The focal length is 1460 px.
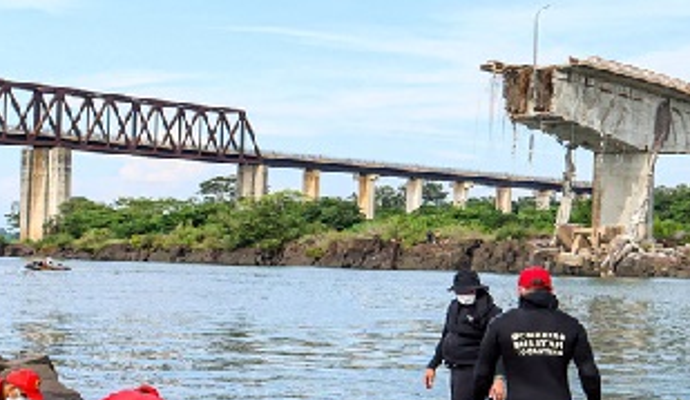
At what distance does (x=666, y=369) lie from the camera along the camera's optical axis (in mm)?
30777

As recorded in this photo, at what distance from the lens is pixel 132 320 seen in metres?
46.6

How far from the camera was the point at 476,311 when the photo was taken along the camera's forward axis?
1398cm

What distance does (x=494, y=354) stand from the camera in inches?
410

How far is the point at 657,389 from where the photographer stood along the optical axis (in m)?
26.2

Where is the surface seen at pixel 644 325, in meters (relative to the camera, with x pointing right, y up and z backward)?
(9.98, -4.17, -48.17)

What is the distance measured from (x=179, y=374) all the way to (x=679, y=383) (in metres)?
9.59

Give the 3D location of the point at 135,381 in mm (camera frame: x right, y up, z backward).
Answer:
(-3752, -3246, -26216)

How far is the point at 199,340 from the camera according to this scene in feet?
124

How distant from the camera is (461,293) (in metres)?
14.0

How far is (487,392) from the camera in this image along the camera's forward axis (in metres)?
10.6

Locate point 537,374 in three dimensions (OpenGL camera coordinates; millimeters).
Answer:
(1356, -1230, -10214)

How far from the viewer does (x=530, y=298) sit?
10.4 m

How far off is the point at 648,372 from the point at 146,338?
555 inches

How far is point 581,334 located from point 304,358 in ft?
73.9
